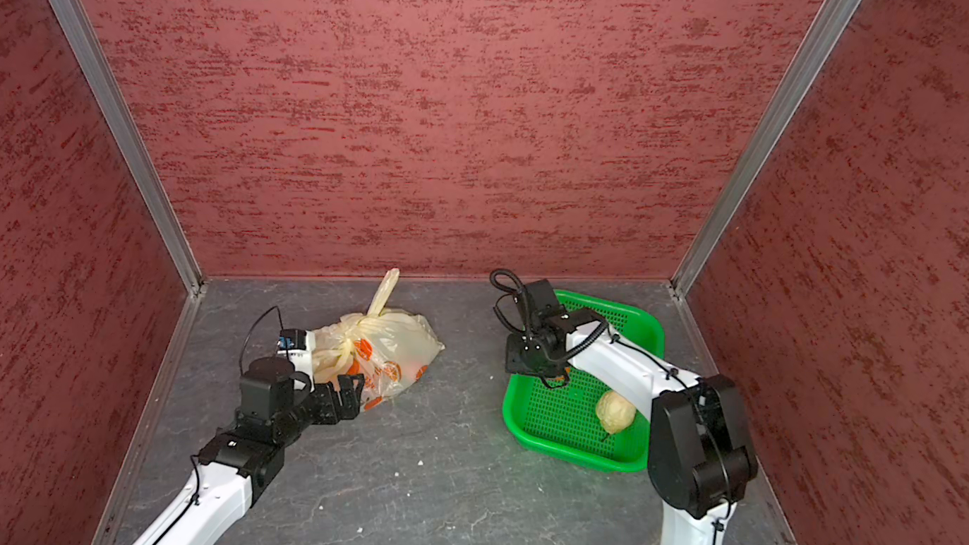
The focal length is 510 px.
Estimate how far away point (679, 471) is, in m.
0.537
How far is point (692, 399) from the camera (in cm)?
52.9
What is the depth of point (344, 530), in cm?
86.3
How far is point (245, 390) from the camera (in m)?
0.621
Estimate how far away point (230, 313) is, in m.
1.176
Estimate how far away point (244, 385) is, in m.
0.619
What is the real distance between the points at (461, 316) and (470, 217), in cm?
22.2
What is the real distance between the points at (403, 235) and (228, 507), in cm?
76.3
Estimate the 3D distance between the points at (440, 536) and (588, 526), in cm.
25.6
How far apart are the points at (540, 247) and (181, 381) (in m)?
0.844
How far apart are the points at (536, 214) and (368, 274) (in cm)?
42.9
